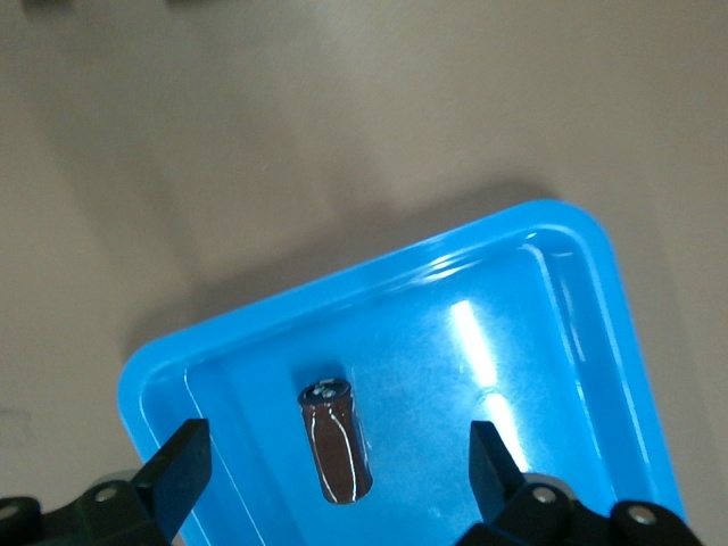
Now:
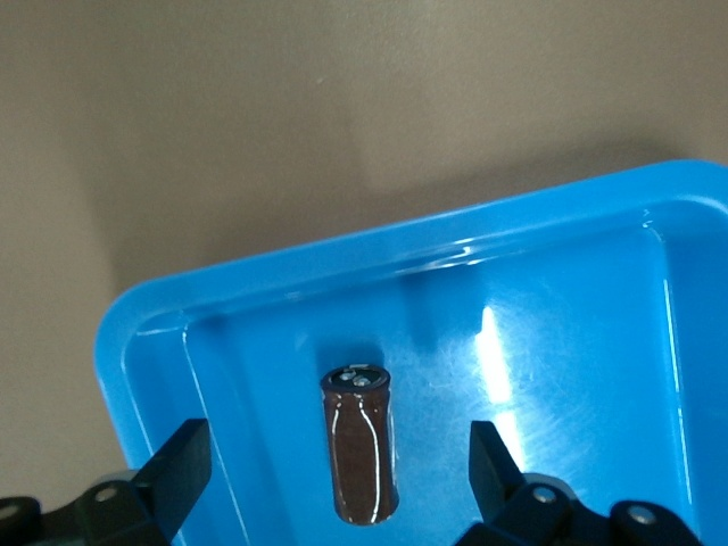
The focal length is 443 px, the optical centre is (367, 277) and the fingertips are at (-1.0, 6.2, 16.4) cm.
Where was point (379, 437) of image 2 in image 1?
[348, 434]
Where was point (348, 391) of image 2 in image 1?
[319, 402]
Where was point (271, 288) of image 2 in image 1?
[252, 331]
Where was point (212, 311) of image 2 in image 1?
[207, 355]
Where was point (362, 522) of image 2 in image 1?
[345, 501]
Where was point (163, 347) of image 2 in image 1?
[170, 390]
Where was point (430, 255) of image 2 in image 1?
[376, 287]
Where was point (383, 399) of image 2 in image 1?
[348, 404]
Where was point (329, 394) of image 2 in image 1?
[305, 407]
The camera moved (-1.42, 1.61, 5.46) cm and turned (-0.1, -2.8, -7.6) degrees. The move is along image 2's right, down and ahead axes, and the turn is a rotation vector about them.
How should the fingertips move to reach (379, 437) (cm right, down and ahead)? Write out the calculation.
Match in image 1: (348, 434)
Lens distortion: small
Corrected for the turn = (348, 434) rotated by (0.1, 2.8, 7.6) degrees = (349, 430)
Disparity in x = 349 - 379 = -30 px
Pixels from centre = 349 - 367 = -18 px
Depth = (focal length * move right - pixels from centre * move ahead) / disparity = (443 * (-1.42) - (-18) * 5.46) / (-30) = (-629.06 - (-98.28)) / (-30) = -530.78 / (-30) = 17.7 cm
Right of the camera = (x - centre x) * depth / focal length = (379 - 367) * 17.7 / 443 = 0.5 cm
Down from the camera = (y - centre y) * depth / focal length = (437 - 277) * 17.7 / 443 = 6.4 cm
Offset = (right, down, depth) - fingertips = (0.5, 6.4, 17.7) - (-1.0, 6.2, 16.4) = (1.5, 0.2, 1.3) cm
Would the fingertips close on that exact spot? maybe
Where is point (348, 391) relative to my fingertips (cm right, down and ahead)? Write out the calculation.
Match in image 1: (319, 402)
Lens distortion: small
Corrected for the turn = (319, 402) rotated by (0.1, 2.8, 7.6) degrees = (325, 395)
Disparity in x = 325 - 348 = -23 px
Pixels from centre = 325 - 367 = -42 px
Depth = (focal length * move right - pixels from centre * move ahead) / disparity = (443 * (-1.42) - (-42) * 5.46) / (-23) = (-629.06 - (-229.32)) / (-23) = -399.74 / (-23) = 17.4 cm
Right of the camera = (x - centre x) * depth / focal length = (348 - 367) * 17.4 / 443 = -0.7 cm
Down from the camera = (y - centre y) * depth / focal length = (391 - 277) * 17.4 / 443 = 4.5 cm
Offset = (right, down, depth) - fingertips = (-0.7, 4.5, 17.4) - (-1.0, 6.2, 16.4) = (0.3, -1.7, 1.0) cm
Would the fingertips close on that exact spot? maybe
